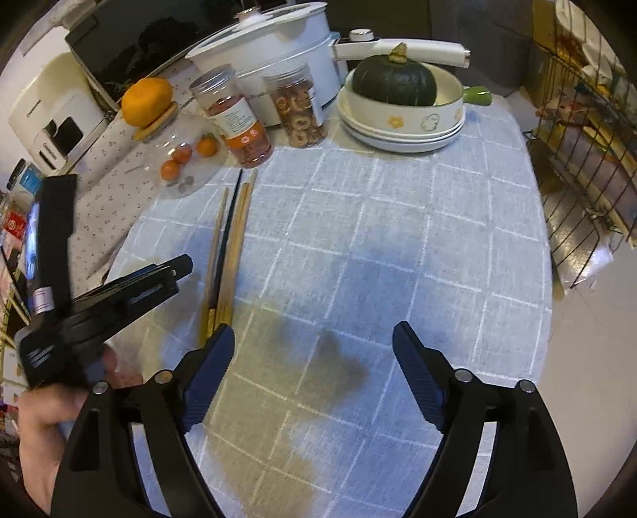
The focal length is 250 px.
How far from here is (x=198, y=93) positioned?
214 millimetres

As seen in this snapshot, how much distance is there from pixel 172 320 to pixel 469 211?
14.23 inches

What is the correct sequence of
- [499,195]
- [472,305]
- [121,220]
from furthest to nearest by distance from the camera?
[121,220]
[499,195]
[472,305]

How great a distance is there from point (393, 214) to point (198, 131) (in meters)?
0.315

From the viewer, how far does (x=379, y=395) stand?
7.05 inches

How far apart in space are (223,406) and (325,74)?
0.450 metres

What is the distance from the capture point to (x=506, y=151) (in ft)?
0.770

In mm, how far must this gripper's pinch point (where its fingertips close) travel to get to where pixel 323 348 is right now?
87

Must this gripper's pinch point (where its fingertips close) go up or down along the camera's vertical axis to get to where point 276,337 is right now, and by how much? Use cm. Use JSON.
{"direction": "down", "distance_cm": 3.2}

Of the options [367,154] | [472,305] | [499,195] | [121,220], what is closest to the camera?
[472,305]

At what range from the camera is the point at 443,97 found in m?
0.213

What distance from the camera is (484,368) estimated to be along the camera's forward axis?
0.529 feet

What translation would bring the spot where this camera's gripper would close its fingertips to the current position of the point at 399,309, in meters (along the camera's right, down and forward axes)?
(0.074, 0.003, 0.075)

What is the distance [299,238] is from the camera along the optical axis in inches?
10.16

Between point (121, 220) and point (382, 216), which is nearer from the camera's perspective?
point (382, 216)

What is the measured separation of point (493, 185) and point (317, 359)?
276 millimetres

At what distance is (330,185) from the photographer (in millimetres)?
277

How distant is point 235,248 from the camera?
0.886ft

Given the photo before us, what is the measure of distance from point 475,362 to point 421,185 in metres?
0.192

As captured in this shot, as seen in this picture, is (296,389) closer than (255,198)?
Yes

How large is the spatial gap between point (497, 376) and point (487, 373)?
1.2 cm

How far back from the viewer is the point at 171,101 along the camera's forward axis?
252 millimetres

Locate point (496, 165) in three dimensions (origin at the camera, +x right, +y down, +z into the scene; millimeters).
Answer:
(234, -126, 231)

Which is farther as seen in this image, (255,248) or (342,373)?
(255,248)

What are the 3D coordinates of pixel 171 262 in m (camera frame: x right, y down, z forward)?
(-0.121, -0.001, 0.183)

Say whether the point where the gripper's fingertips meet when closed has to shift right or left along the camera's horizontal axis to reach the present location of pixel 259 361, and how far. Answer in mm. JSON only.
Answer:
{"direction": "left", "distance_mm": 52}

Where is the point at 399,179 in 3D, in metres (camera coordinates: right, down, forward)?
(0.098, -0.097, 0.257)
